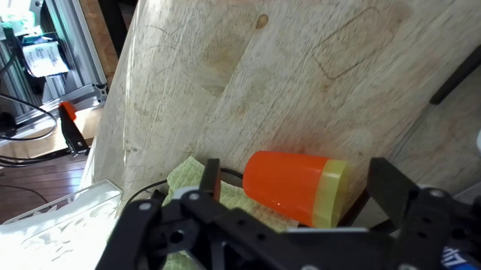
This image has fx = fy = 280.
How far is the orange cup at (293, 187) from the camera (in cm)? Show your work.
Physical size: about 6.5 cm
Opposite edges: (290, 217), (298, 154)
Size in pixels = sqrt((298 - 290)^2 + (217 - 154)^2) = 64 px
Distance = focal length * physical size / size in pixels = 280 * 6.5 / 64 = 28.4 cm
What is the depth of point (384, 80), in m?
0.28
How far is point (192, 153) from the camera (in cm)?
39.0
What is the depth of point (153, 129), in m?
0.41
